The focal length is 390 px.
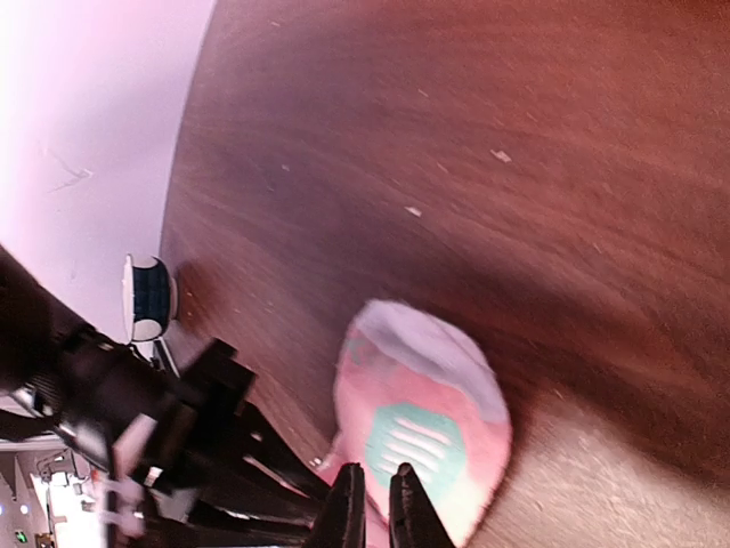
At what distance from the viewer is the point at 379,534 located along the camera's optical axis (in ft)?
0.523

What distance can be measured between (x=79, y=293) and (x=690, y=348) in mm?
751

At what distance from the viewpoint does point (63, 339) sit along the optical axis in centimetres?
12.9

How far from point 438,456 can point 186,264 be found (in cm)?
38.5

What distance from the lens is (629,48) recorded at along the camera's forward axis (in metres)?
0.096

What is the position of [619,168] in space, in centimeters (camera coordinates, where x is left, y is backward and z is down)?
(-8.0, -10.3, -3.3)

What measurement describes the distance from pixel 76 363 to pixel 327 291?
134 mm

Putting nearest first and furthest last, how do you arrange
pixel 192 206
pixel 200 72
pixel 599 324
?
pixel 599 324 < pixel 192 206 < pixel 200 72

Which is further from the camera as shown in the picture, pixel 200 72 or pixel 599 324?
pixel 200 72

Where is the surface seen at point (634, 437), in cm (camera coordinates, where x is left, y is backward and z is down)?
(-8.4, -9.5, 5.3)

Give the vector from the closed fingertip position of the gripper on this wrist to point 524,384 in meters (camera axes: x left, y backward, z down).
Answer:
(-0.053, -0.034, -0.015)

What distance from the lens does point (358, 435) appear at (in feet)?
0.567

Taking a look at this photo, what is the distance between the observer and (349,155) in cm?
20.2

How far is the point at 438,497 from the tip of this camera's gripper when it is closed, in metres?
0.064

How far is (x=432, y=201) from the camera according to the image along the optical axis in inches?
6.30

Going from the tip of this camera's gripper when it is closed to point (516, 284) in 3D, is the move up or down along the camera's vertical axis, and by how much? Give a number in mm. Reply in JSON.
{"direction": "up", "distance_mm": 50}

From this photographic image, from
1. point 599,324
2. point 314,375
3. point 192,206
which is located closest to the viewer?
point 599,324

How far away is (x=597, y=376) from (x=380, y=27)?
7.86 inches

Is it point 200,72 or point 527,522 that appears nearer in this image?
point 527,522

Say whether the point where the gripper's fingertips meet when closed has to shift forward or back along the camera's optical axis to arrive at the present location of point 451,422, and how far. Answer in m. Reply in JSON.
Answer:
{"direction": "forward", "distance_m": 0.044}

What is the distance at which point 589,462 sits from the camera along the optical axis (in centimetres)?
10.5

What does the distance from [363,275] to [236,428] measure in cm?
9.6

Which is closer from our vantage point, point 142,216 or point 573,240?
point 573,240

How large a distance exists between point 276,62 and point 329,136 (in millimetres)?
119

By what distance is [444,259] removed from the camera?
0.508 feet

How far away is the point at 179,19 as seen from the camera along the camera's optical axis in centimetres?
48.2

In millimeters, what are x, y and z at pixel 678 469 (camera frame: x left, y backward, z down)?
(-95, -82, 61)
